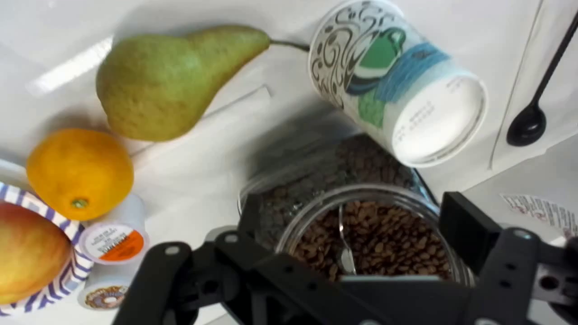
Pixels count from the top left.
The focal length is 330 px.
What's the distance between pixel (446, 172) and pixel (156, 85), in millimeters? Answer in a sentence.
The distance of pixel (446, 172) from pixel (156, 85) is about 337 mm.
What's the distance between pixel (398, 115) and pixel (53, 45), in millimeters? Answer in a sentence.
The distance of pixel (398, 115) from pixel (53, 45) is about 216 mm.
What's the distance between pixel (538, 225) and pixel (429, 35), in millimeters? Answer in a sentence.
The distance of pixel (538, 225) from pixel (429, 35) is about 242 mm.
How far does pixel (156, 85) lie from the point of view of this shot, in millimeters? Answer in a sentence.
Pixel (156, 85) is at a depth of 187 mm.
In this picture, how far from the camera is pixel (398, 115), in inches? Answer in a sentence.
Relative to the camera, pixel (398, 115) sits at a depth of 7.1 in.
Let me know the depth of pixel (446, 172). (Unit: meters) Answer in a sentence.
Seen from the camera, pixel (446, 172) lies at a depth of 0.394 m.
